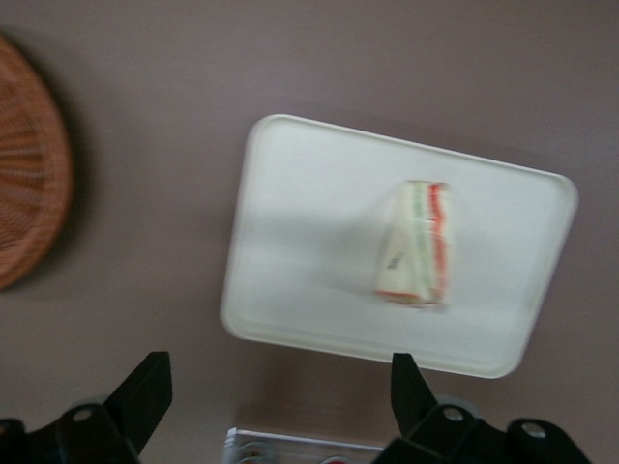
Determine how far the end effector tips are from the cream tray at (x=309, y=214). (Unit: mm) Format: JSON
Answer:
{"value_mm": 276}
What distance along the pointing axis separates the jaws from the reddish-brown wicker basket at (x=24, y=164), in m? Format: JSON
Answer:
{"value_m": 0.25}
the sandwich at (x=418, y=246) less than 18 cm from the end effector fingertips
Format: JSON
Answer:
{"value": false}
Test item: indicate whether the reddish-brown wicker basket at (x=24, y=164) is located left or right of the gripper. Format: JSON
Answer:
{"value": "left"}
